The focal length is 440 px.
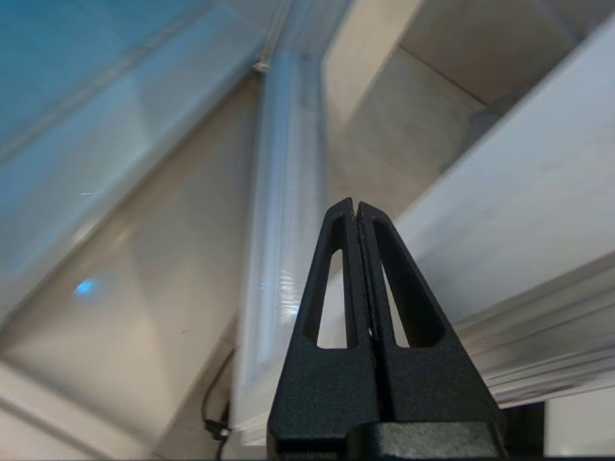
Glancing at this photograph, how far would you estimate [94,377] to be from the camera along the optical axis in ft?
0.975

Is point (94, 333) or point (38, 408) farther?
point (94, 333)

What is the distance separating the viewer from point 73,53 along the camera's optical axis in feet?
1.158

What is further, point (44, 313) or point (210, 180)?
point (210, 180)

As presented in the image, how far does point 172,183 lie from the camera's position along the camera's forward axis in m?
0.390

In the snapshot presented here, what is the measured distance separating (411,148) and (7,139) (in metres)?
1.677

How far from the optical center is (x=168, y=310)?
13.26 inches

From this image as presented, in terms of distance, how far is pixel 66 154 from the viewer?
1.019ft

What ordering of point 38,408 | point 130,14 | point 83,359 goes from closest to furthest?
point 38,408
point 83,359
point 130,14

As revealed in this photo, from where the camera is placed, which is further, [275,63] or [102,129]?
[275,63]

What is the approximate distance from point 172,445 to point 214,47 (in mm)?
340

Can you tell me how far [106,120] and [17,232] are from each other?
0.355ft

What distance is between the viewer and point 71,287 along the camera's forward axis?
31.8cm

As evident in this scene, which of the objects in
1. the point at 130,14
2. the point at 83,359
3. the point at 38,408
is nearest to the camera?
the point at 38,408

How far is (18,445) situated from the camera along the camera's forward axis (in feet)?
0.831

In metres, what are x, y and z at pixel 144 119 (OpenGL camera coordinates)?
(-0.128, 0.087, -0.351)

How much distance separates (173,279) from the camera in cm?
35.0

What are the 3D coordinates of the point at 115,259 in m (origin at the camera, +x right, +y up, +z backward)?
(-0.147, -0.023, -0.339)

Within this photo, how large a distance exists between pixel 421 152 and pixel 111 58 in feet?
5.286

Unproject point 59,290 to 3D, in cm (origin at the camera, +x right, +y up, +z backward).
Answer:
(-17.6, -4.3, -31.4)

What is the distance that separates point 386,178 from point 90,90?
1.441 meters

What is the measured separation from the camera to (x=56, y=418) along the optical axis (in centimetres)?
25.9

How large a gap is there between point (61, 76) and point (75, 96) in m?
0.021
